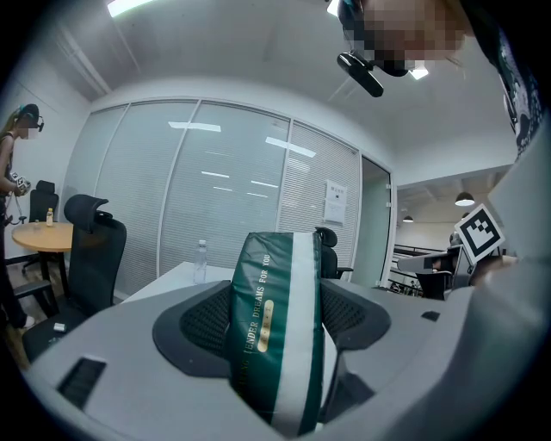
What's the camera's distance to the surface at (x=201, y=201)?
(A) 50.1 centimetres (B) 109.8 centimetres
(B)
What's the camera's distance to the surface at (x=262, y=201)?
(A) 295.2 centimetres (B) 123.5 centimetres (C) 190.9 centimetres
(B)
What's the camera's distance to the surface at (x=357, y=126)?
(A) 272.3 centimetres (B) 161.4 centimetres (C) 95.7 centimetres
(B)
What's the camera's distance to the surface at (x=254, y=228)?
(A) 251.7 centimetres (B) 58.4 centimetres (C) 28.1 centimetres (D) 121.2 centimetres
(D)
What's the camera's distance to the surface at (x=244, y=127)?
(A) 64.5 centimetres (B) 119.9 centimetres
(B)
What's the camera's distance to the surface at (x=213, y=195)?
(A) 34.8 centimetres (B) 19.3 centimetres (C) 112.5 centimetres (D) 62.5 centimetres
(C)
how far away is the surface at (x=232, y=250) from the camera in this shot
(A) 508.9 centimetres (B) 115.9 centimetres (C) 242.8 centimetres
(B)
